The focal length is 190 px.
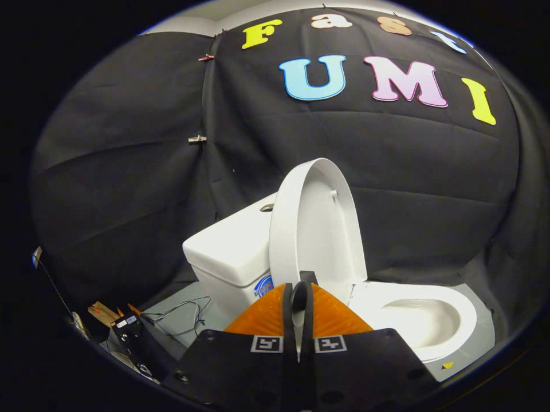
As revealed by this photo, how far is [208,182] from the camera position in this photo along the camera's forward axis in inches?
44.20

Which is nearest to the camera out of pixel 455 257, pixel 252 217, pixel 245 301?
pixel 245 301

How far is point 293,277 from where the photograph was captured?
5.75 inches

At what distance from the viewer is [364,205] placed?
79.3 cm

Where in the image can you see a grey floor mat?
[479,337]

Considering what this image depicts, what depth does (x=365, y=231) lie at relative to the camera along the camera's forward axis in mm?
834

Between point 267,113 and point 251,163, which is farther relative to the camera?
point 251,163

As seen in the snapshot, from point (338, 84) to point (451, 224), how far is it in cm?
94.5

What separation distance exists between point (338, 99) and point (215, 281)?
0.86 metres

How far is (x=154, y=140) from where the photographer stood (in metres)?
0.80

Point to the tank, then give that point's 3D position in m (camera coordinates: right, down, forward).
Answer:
(229,246), at (-0.058, 0.057, 0.226)

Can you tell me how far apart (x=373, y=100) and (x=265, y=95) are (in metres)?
0.52

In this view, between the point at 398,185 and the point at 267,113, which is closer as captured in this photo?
the point at 398,185

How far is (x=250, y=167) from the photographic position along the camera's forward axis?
0.99 metres

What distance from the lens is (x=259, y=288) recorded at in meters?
0.21

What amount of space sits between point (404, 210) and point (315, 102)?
70.0cm

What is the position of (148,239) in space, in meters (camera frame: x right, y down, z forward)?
(-0.716, 0.199, 0.864)

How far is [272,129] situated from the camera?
83.7 centimetres

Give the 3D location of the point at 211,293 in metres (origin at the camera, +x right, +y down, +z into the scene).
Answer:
(-0.110, 0.164, 0.268)
